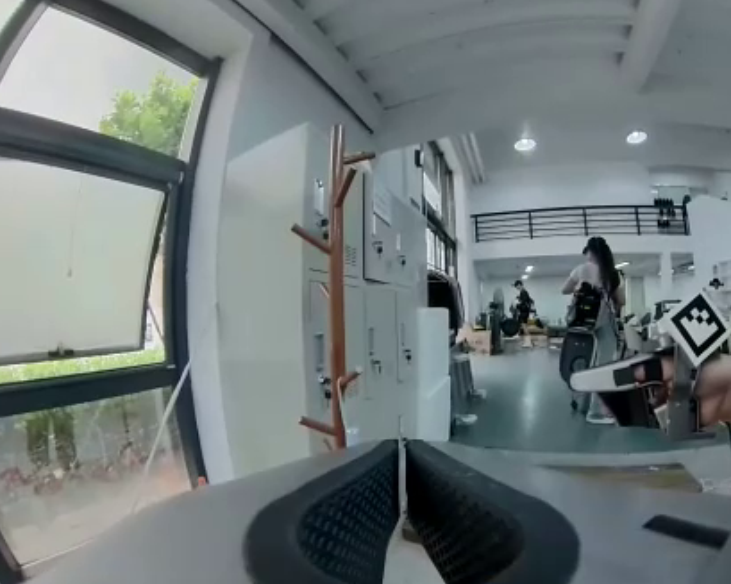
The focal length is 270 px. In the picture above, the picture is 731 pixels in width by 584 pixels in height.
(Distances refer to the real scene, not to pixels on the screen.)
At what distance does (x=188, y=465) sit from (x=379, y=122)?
270.7 cm

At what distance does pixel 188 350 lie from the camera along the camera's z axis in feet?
3.519

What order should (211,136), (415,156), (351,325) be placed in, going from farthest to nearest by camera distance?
1. (415,156)
2. (211,136)
3. (351,325)

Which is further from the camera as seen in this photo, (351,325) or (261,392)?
(351,325)

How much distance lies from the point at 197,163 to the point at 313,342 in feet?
3.403

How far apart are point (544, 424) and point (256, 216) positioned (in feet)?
8.867

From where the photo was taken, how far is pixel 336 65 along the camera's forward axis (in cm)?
152.1

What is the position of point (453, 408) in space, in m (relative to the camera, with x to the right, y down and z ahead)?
(0.736, 0.997, 2.097)

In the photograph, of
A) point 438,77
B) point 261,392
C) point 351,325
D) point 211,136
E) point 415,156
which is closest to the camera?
point 261,392

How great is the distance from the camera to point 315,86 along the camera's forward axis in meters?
1.522

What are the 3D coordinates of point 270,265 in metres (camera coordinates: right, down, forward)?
(-0.280, -0.080, 0.790)

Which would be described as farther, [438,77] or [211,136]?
[438,77]

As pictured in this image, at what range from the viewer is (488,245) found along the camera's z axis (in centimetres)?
578.0

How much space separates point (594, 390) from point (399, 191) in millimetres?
2772

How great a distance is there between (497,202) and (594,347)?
4.966m

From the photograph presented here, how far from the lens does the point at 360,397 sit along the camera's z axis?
3.107ft

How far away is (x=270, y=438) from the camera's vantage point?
0.779 meters

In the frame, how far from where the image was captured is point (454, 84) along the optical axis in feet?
5.832

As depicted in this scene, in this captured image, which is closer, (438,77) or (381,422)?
(381,422)

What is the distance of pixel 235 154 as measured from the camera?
3.353 ft

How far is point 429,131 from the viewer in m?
1.983

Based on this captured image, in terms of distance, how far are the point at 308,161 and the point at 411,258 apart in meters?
0.886

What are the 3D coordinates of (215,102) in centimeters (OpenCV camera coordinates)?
(-74.7, -92.1, 111.6)
